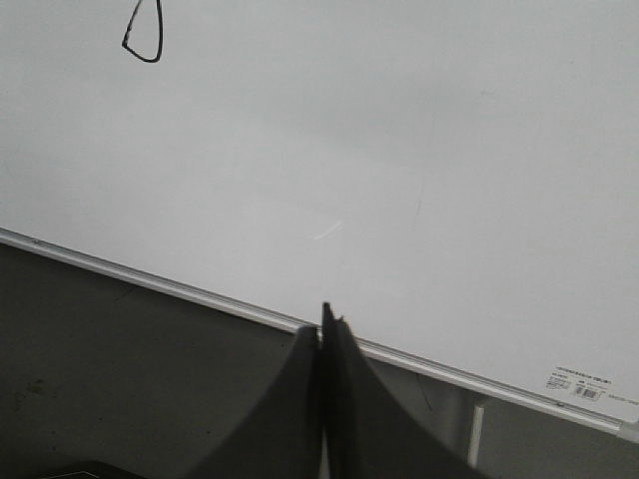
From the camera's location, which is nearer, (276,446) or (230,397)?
(276,446)

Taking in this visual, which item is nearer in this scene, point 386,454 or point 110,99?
point 386,454

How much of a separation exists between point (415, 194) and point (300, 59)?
0.437ft

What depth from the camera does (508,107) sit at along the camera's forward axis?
0.337m

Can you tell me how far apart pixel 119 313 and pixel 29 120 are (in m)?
0.827

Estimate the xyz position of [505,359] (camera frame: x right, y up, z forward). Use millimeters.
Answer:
(166, -116, 435)

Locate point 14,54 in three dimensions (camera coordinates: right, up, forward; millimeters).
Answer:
(-250, 144, 410)

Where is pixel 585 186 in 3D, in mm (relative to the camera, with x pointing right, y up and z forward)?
(189, 30, 349)

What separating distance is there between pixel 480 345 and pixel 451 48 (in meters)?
0.253

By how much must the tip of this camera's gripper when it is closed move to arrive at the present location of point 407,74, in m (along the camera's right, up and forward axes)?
(0.060, 0.139, 0.226)

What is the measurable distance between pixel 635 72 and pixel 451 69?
0.111 m

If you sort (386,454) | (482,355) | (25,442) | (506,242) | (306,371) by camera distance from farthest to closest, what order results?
(25,442), (482,355), (506,242), (306,371), (386,454)

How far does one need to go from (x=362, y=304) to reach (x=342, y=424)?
37.3 centimetres

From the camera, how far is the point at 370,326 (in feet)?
1.491

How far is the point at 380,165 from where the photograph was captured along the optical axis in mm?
378

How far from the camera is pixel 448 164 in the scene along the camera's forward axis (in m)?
0.365

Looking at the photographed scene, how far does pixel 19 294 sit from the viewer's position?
3.926ft

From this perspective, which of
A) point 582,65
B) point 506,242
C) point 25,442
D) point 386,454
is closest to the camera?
point 386,454

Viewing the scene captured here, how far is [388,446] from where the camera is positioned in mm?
67

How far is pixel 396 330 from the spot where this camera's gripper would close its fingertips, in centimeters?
34.5

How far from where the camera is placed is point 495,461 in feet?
3.440

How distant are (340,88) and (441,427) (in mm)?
948

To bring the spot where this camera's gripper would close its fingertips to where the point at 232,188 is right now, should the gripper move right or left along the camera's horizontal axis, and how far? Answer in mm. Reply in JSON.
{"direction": "left", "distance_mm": 75}

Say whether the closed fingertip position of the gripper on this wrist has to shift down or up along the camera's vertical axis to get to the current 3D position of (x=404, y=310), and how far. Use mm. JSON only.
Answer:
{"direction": "down", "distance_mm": 42}

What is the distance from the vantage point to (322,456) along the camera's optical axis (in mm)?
91

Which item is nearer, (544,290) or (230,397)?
(544,290)

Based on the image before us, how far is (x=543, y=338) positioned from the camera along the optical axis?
0.416 meters
